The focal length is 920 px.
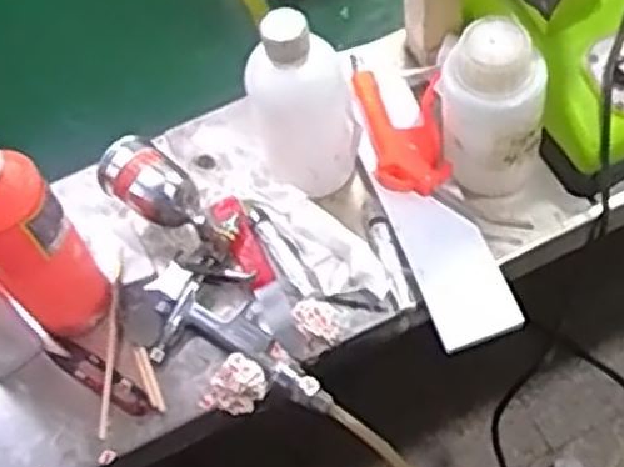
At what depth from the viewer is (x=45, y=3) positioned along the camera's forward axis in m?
1.03

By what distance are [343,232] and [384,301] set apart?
6.6cm

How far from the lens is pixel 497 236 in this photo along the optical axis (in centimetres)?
76.1

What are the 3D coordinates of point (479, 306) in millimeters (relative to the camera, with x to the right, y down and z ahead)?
(132, 58, 718)

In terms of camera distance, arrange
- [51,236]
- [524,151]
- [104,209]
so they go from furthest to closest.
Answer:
1. [104,209]
2. [524,151]
3. [51,236]

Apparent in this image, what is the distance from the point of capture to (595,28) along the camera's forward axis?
2.472 ft

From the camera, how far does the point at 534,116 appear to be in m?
0.70

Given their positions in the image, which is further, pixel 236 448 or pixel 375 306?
pixel 236 448

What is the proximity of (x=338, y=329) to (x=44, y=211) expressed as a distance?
236 millimetres

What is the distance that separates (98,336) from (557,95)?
421 mm

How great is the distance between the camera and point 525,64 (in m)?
0.67

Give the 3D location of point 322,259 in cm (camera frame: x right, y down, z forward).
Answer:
(0.9, 2.1, 76.4)

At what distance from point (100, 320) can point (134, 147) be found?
14.3 cm

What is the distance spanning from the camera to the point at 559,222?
0.76 m

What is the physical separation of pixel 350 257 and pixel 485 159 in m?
0.13

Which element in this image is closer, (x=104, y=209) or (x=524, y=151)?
(x=524, y=151)

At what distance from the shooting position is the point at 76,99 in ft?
3.23

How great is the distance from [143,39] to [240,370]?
0.45 m

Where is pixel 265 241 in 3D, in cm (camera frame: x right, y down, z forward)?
(-3.8, 0.7, 77.5)

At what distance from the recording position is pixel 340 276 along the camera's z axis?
0.76 metres

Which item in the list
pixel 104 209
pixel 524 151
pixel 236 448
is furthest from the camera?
pixel 236 448

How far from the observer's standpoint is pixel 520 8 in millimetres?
775

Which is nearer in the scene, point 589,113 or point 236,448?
point 589,113
